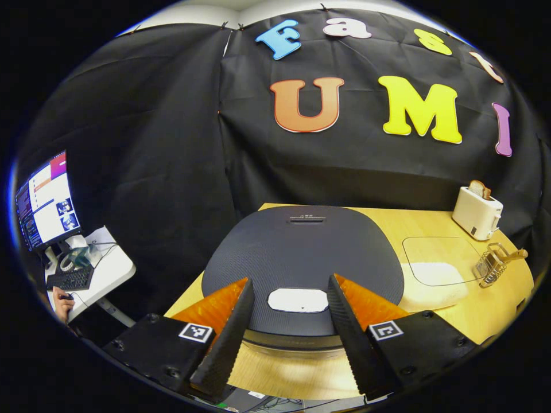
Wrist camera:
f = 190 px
**Question:** dist point (292, 195) to point (446, 222)? I need it in centimeters. Digits only.
**Answer:** 65.5

**Question:** dist point (286, 194) to point (190, 128)? I need it in centimeters. Digits only.
**Answer:** 54.0

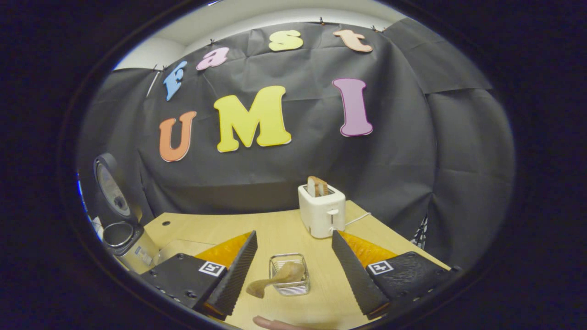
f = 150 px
**Question:** dist point (354, 195) to point (311, 192)? I need it in centimeters. Digits only.
**Answer:** 29.7

**Question:** dist point (322, 101) to point (251, 194)? I need it in centimeters. Digits only.
**Answer:** 57.2

